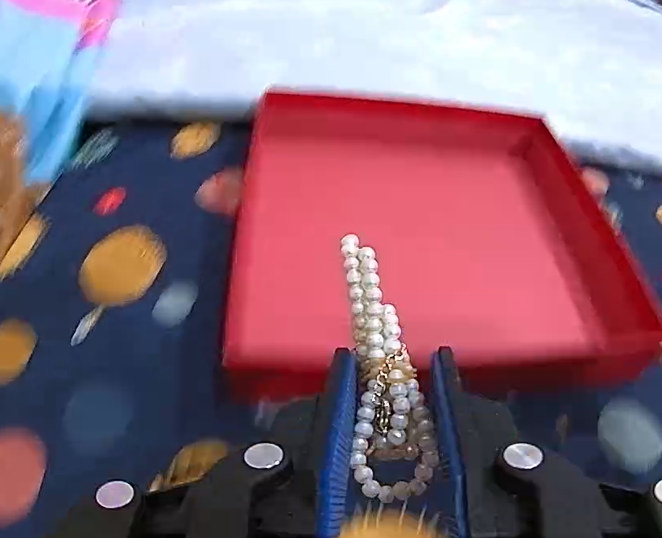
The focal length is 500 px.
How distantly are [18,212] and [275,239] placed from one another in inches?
7.68

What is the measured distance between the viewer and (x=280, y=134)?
15.35 inches

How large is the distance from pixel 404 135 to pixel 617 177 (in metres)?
0.225

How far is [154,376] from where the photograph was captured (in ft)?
0.824

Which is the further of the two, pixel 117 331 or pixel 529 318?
pixel 529 318

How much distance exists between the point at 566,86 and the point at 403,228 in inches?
11.96

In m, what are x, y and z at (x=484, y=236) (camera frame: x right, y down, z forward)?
(0.111, -0.023, 0.347)

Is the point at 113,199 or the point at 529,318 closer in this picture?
the point at 529,318

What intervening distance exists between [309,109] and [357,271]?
0.265m

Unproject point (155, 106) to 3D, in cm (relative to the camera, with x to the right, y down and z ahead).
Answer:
(-15.0, -13.2, 38.0)

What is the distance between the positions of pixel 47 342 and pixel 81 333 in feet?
0.074

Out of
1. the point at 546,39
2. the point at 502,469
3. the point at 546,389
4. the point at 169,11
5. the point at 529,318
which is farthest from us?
the point at 546,39

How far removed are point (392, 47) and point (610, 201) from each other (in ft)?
0.881

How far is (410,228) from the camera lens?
34.5cm

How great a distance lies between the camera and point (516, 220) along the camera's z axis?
363 mm

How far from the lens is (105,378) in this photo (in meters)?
0.247

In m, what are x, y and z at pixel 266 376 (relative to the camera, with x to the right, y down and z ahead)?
(-0.030, 0.049, 0.221)

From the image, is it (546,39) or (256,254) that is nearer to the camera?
(256,254)

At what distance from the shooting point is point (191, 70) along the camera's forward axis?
1.306 ft

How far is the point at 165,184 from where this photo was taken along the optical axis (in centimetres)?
35.1

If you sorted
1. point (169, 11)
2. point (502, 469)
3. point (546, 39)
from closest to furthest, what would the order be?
point (502, 469)
point (169, 11)
point (546, 39)

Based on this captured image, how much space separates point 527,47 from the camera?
1.762 ft

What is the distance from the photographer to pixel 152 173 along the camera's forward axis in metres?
0.360
